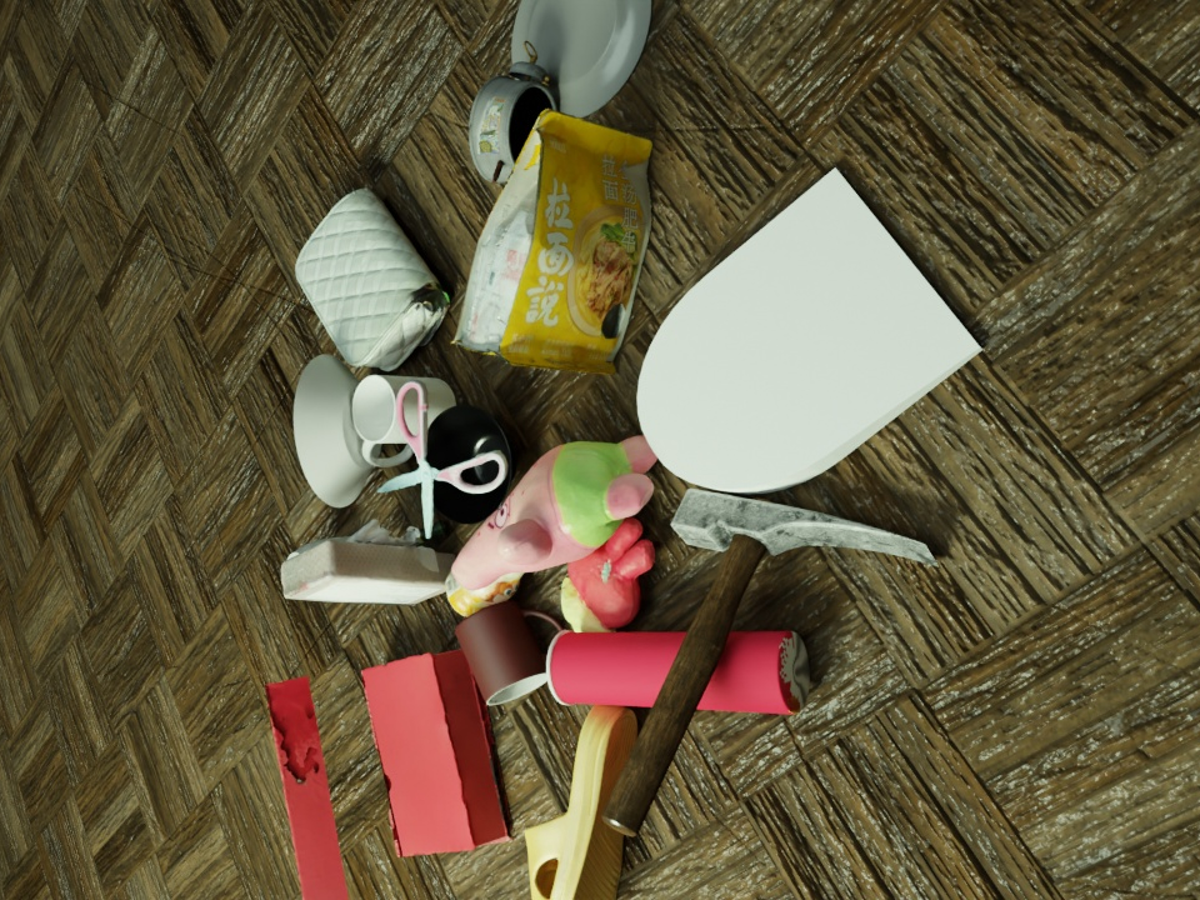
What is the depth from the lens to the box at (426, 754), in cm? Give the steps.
Edge pixels: (417, 654), (456, 852)
Actual size parallel to the image plane ≈ 24.1 cm
Size in pixels = √((456 − 417)² + (852 − 654)²) = 202 px
Focal length ≈ 1150 px
Depth = focal length × actual size ÷ size in pixels = 1150 × 24.1 ÷ 202 = 137.2 cm
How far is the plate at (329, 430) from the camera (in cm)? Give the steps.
Edge pixels: (314, 357), (345, 507)
Actual size parallel to the image plane ≈ 17.3 cm
Size in pixels = √((345 − 314)² + (507 − 357)²) = 153 px
Depth = focal length × actual size ÷ size in pixels = 1150 × 17.3 ÷ 153 = 130.0 cm
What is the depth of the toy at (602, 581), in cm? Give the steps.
Edge pixels: (624, 520), (623, 628)
Actual size parallel to the image plane ≈ 10.3 cm
Size in pixels = √((624 − 623)² + (628 − 520)²) = 108 px
Depth = focal length × actual size ÷ size in pixels = 1150 × 10.3 ÷ 108 = 109.7 cm
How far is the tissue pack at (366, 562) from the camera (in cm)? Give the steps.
Edge pixels: (282, 563), (451, 568)
Actual size parallel to the image plane ≈ 18.3 cm
Size in pixels = √((451 − 282)² + (568 − 563)²) = 169 px
Depth = focal length × actual size ÷ size in pixels = 1150 × 18.3 ÷ 169 = 124.5 cm
